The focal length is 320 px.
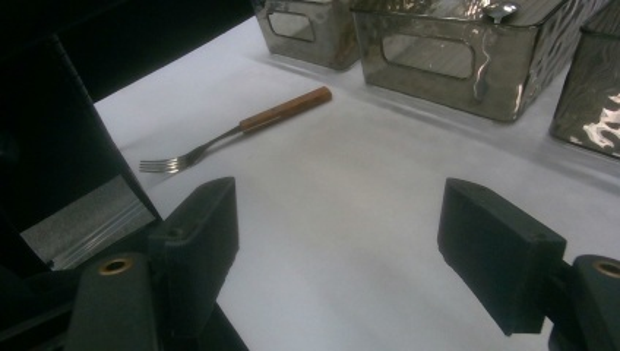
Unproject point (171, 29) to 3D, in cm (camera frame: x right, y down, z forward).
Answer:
(-47.1, -49.8, 108.1)

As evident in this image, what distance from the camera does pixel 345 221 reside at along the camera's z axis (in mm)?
222

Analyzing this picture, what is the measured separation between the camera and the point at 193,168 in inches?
12.16

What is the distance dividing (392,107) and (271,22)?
20.8 cm

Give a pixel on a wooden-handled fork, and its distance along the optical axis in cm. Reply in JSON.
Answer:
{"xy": [281, 111], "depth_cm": 32.0}

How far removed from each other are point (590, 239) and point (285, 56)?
0.368 metres

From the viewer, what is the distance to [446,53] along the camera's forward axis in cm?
23.9

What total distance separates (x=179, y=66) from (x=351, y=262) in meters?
0.442

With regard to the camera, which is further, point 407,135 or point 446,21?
point 407,135

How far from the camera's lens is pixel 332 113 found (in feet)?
1.025

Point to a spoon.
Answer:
(502, 12)

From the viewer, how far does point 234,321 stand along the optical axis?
193 millimetres

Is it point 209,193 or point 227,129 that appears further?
point 227,129

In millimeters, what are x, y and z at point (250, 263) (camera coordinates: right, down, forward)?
(-40, 61, 218)

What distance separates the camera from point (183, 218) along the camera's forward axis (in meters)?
0.073

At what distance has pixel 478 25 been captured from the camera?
0.206m

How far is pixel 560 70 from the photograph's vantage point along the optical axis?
0.859ft

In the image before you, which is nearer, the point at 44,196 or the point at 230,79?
the point at 230,79

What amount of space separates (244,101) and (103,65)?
3.088 feet
